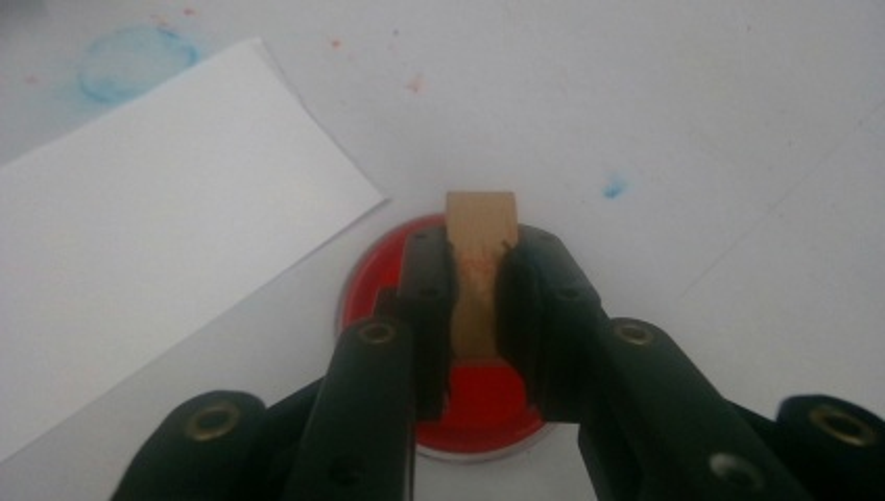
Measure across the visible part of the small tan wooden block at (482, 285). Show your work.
Actual size ≈ 4.0 cm
Edges: (482, 193), (482, 362)
Size in pixels = 362 − 193 = 169 px
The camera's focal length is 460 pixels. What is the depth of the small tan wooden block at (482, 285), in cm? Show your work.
Depth = focal length × actual size / size in pixels = 460 × 4.0 / 169 = 10.9 cm
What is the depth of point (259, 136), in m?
0.18
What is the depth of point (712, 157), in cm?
19.2
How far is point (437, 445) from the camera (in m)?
0.13
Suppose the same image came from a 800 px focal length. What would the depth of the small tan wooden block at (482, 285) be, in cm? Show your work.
Depth = focal length × actual size / size in pixels = 800 × 4.0 / 169 = 18.9 cm
